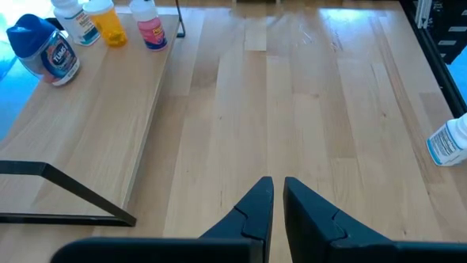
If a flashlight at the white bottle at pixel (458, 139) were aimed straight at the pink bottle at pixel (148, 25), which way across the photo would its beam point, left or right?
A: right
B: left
B
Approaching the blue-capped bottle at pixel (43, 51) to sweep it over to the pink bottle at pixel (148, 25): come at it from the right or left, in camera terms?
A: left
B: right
A
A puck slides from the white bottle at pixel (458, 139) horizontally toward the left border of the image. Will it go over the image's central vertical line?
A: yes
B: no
A
